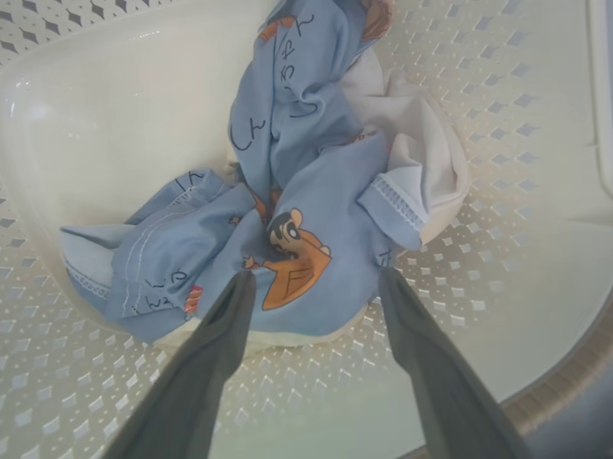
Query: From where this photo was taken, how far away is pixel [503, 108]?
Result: 11.4 centimetres
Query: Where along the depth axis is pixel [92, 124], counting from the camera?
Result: 15.8 centimetres
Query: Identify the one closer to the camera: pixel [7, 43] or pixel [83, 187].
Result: pixel [7, 43]
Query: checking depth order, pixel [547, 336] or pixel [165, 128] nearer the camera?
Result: pixel [547, 336]
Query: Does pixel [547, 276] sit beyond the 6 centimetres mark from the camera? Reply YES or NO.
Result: YES
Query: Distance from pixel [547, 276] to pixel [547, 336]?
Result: 2.3 centimetres
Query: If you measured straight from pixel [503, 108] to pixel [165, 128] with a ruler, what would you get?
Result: 15.5 centimetres
